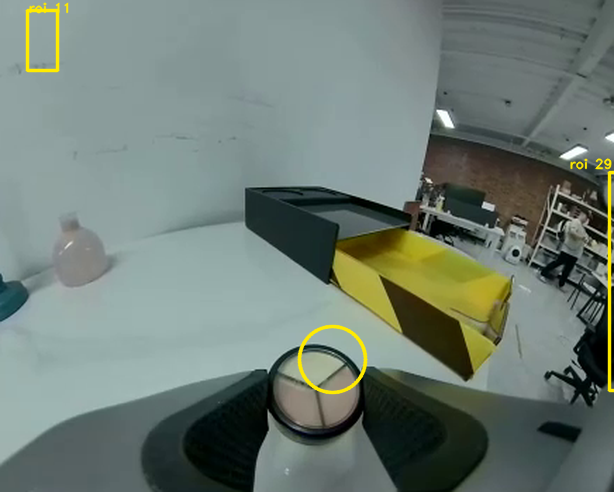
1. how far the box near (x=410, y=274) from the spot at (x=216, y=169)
around 42.2cm
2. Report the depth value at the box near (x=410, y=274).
around 31.6cm
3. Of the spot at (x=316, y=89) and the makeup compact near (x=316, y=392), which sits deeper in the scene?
the spot at (x=316, y=89)
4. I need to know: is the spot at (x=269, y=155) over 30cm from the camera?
yes
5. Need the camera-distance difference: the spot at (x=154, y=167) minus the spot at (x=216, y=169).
around -9.2cm
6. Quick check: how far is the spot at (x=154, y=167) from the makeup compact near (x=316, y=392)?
around 42.3cm
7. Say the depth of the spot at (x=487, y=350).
around 12.7cm
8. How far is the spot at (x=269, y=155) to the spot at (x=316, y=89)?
around 24.7cm
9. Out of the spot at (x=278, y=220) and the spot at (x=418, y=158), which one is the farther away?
the spot at (x=418, y=158)
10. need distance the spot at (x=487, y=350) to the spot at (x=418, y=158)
around 160.7cm
